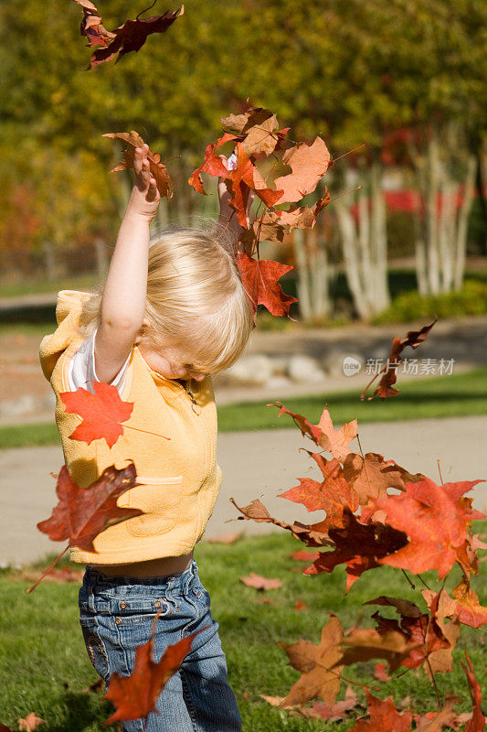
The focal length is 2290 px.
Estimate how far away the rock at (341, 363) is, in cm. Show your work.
Opposite edges: (324, 363), (364, 363)
Actual size ~ 23.5 cm
Size in pixels = 364 - 324 = 40 px
Depth = focal length * actual size / size in pixels = 2290 * 23.5 / 40 = 1345.4 cm
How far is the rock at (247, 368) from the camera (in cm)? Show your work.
Opposite edges: (227, 371), (273, 371)
Actual size ~ 25.5 cm
Size in pixels = 273 - 227 = 46 px
Depth = focal length * actual size / size in pixels = 2290 * 25.5 / 46 = 1269.5 cm
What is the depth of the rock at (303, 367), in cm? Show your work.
Opposite edges: (287, 372), (323, 372)
Actual size ~ 20.3 cm
Size in pixels = 323 - 287 = 36 px
Depth = focal length * actual size / size in pixels = 2290 * 20.3 / 36 = 1291.3 cm
